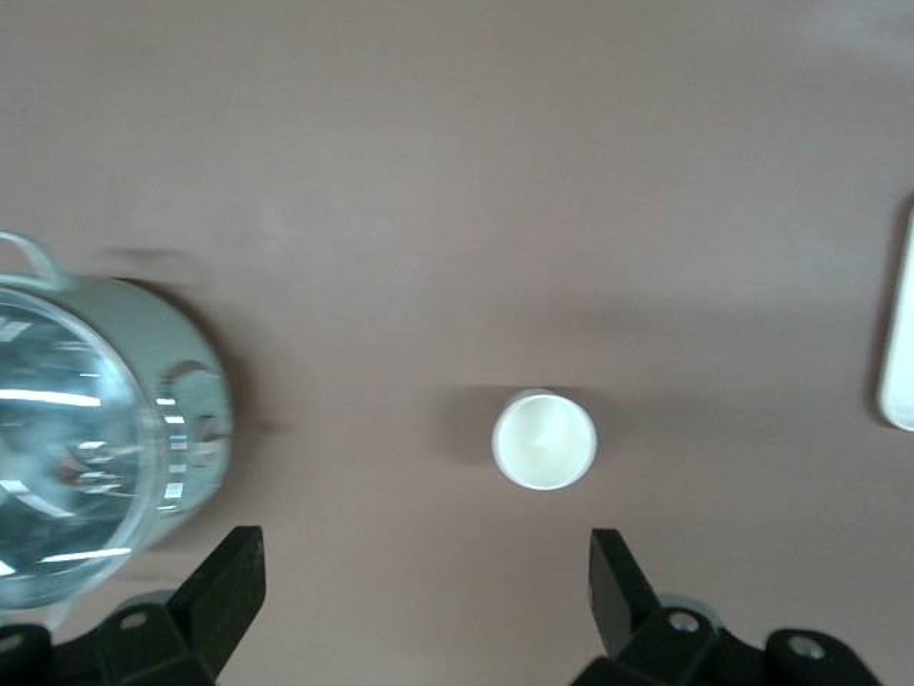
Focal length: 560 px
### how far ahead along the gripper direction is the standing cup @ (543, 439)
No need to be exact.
0.29 m

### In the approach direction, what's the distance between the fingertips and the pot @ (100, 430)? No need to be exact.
0.31 m

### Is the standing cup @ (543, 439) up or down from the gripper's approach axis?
down

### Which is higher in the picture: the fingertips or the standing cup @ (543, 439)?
the standing cup @ (543, 439)

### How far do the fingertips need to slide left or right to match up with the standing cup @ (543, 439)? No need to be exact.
0.08 m to the right

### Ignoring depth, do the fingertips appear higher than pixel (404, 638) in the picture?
yes

